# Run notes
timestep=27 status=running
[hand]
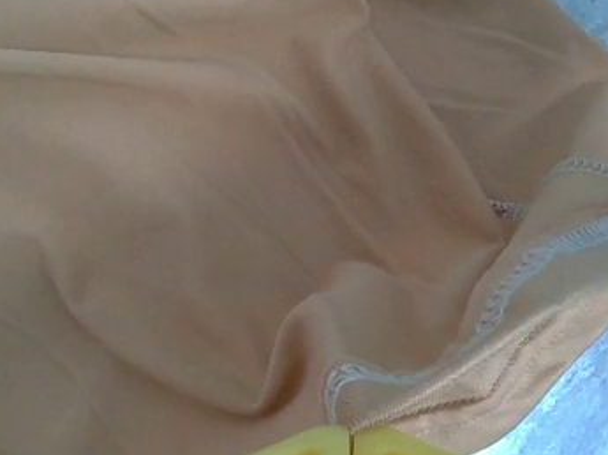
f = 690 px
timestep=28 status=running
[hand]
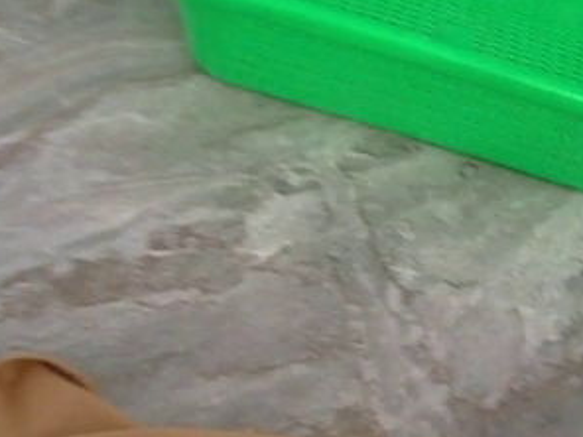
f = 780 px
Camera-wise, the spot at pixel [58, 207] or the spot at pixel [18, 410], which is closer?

the spot at pixel [18, 410]

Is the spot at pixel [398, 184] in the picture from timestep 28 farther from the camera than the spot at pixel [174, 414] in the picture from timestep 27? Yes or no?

yes

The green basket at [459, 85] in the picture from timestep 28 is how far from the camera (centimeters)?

about 38.2 cm

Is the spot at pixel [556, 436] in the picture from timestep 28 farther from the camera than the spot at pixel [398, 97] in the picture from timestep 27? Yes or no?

yes

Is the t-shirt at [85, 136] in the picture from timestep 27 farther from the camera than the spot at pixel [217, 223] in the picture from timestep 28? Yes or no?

no

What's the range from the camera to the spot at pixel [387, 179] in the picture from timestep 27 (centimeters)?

about 20.5 cm

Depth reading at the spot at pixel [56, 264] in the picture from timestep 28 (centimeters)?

about 38.9 cm

